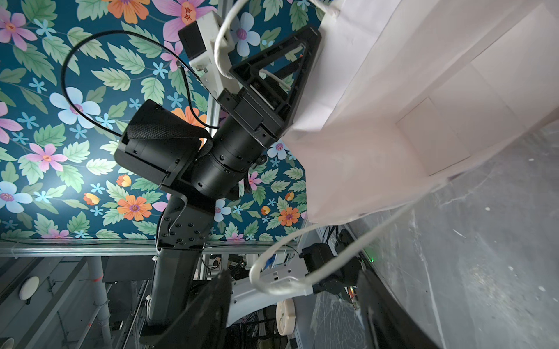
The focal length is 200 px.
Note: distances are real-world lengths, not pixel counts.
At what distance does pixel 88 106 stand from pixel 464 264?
803mm

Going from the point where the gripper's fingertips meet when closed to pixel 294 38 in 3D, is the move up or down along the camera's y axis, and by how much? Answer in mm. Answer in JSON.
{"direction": "up", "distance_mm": 152}

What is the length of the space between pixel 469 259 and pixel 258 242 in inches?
25.79

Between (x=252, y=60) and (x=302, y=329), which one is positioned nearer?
(x=252, y=60)

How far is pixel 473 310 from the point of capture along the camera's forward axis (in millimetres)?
275

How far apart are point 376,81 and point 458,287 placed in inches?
12.35

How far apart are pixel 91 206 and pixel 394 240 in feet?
2.638

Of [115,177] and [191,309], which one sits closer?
[191,309]

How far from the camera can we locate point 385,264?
41.9cm

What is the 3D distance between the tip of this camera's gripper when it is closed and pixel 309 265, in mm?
360

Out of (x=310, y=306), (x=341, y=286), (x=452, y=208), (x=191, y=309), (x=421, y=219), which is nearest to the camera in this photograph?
(x=191, y=309)

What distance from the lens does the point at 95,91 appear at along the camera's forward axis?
1.481 ft

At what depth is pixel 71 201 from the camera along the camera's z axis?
0.543 meters

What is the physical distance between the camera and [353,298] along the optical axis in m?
0.480

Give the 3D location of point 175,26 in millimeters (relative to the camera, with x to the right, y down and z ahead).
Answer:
(-263, -300, 439)

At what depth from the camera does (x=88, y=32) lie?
0.408m

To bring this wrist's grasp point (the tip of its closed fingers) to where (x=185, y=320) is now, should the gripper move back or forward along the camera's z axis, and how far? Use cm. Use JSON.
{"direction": "back", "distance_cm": 2.9}

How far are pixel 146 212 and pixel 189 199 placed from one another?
1.690 ft

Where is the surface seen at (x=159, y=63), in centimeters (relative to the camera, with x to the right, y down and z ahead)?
(-31.3, -23.2, 46.0)

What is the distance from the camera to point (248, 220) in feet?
2.399

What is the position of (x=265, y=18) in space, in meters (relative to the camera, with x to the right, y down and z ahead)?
(-0.067, -0.346, 0.479)

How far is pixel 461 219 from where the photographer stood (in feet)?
0.984

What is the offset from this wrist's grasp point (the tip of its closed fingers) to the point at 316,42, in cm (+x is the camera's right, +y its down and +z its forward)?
(2.1, -14.7, 6.6)

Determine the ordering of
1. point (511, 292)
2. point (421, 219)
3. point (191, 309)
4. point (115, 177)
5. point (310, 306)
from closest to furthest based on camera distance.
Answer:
point (191, 309) < point (511, 292) < point (421, 219) < point (115, 177) < point (310, 306)

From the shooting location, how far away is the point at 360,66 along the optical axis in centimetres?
17.8

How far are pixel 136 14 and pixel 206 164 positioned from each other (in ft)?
1.396
